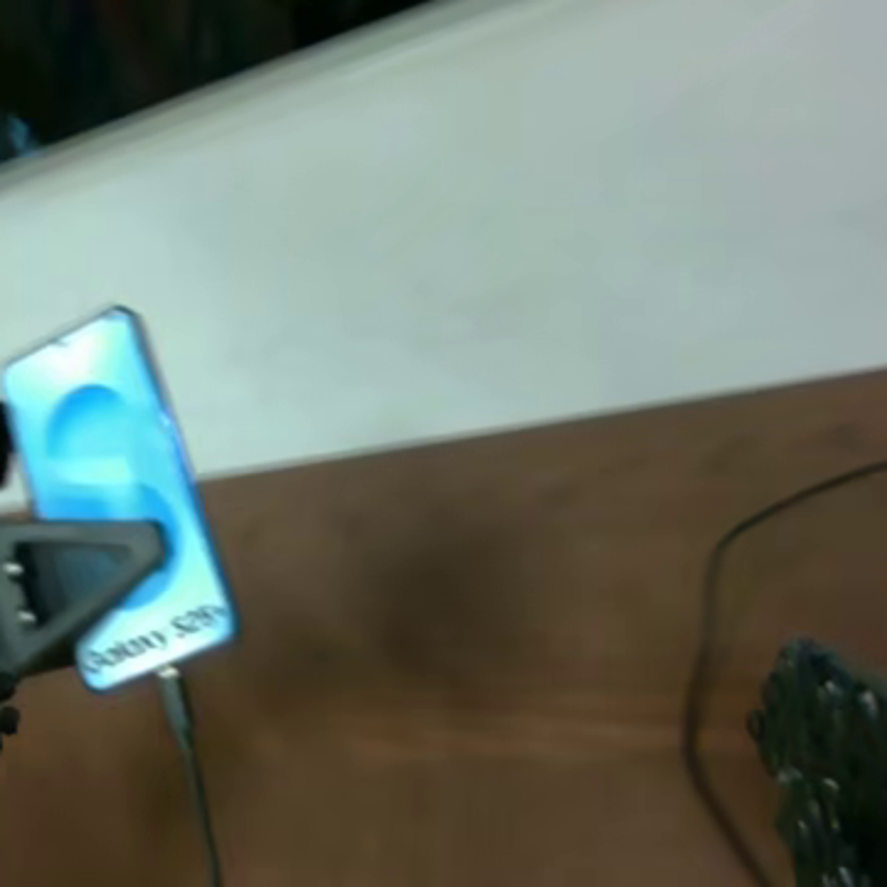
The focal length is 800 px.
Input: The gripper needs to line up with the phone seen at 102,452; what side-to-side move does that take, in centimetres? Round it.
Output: 11cm to the left
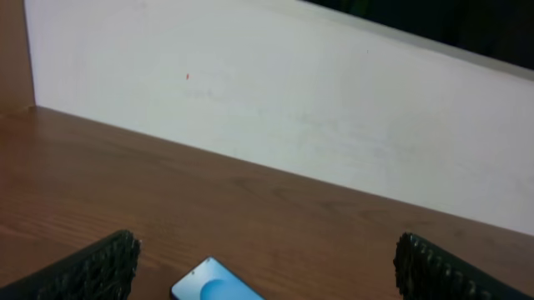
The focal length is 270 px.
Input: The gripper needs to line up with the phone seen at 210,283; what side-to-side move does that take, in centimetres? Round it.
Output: 7cm to the left
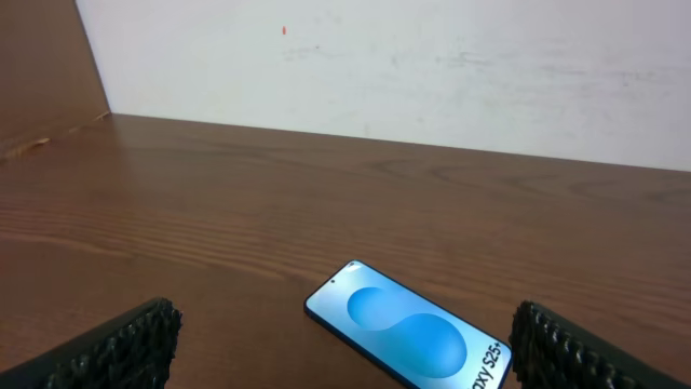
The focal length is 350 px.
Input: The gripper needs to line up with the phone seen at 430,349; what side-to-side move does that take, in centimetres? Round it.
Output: 6cm to the right
